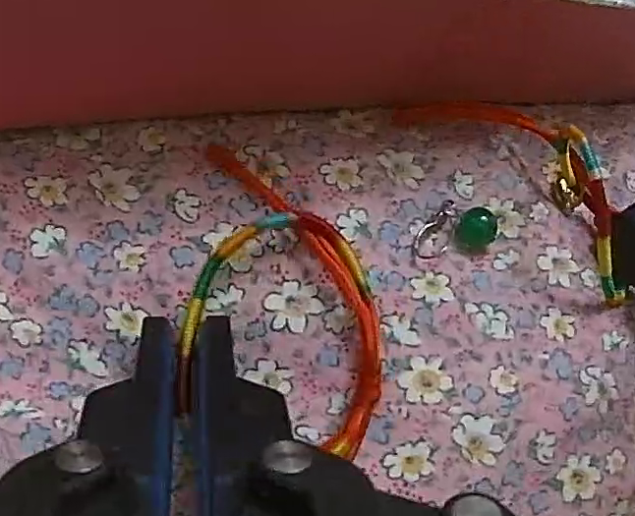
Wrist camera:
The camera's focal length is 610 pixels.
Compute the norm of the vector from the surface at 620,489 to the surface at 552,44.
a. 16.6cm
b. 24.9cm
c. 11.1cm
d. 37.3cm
c
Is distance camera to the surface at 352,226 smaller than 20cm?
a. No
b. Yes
b
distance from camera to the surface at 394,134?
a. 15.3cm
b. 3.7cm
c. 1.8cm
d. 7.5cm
a
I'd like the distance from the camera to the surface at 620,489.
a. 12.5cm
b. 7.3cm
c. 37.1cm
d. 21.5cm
a
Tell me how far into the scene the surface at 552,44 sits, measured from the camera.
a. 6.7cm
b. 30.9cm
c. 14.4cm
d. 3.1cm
c
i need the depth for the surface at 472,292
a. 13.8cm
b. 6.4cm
a
